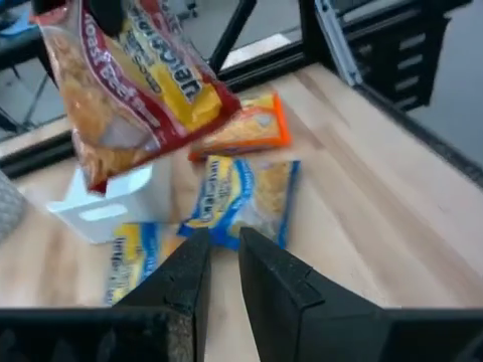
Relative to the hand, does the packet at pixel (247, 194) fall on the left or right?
Right.
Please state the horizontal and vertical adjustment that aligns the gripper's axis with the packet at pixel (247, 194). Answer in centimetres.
Right: 4.7 centimetres, down: 7.9 centimetres.
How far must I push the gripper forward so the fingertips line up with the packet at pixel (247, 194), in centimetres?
Approx. 24.1 centimetres.
